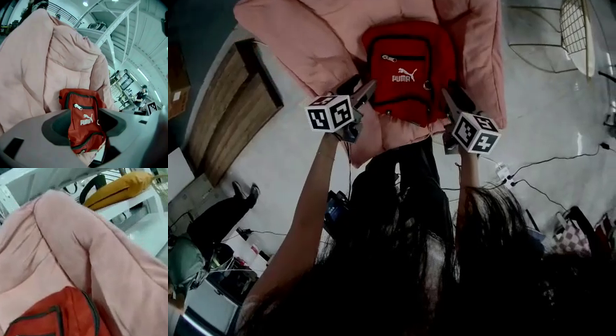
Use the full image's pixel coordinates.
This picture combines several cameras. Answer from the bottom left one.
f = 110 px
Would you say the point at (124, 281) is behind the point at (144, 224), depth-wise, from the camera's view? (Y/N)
N.
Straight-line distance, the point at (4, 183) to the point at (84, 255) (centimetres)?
Between the point at (4, 183) and the point at (84, 255), the distance is 41.0cm.
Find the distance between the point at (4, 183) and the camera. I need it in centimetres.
The point at (4, 183) sits 35.8cm from the camera.
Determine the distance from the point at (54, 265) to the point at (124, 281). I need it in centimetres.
Measured point to point, the point at (54, 265) and the point at (124, 281) are 24.2cm apart.
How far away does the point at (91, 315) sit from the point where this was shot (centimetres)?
As far as I can tell, the point at (91, 315) is 18.2cm from the camera.
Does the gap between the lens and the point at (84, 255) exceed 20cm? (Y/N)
Y.
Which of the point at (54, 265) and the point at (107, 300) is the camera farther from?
Depth comparison of the point at (54, 265) and the point at (107, 300): the farther is the point at (54, 265).
